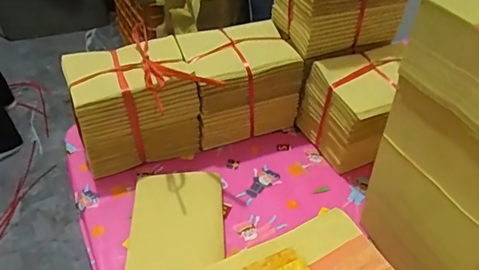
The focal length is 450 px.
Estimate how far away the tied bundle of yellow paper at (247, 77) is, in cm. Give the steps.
Edges: (198, 90), (303, 66)
Physical size ≈ 16.8 cm
Size in the image = √((303 - 198)² + (90 - 66)²) = 108 px
Depth = focal length · physical size / size in the image = 450 · 16.8 / 108 = 70.0 cm
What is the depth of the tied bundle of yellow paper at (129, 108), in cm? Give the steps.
Edges: (121, 47), (150, 162)
Physical size ≈ 17.3 cm
Size in the image = √((150 - 121)² + (162 - 47)²) = 119 px
Depth = focal length · physical size / size in the image = 450 · 17.3 / 119 = 65.4 cm
